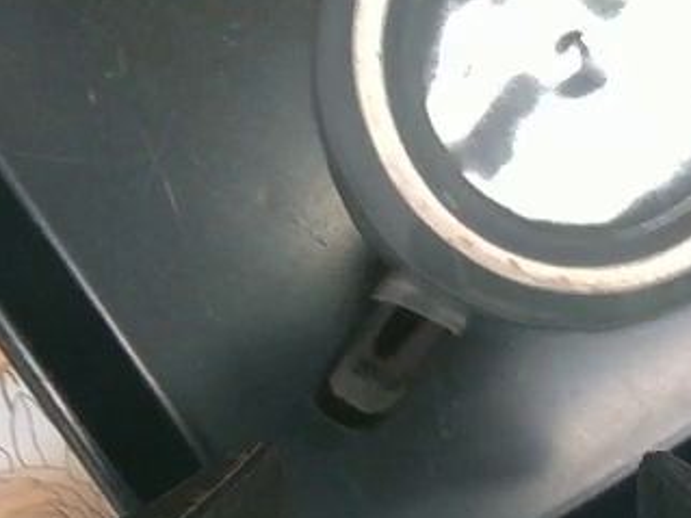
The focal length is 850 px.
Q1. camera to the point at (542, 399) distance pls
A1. 214 millimetres

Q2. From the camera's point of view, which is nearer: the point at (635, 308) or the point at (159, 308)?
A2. The point at (635, 308)

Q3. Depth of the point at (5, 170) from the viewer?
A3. 222 millimetres

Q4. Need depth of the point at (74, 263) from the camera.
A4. 222 millimetres

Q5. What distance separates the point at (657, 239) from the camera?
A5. 126 millimetres

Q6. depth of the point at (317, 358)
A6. 218 millimetres

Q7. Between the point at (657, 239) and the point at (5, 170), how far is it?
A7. 161 millimetres

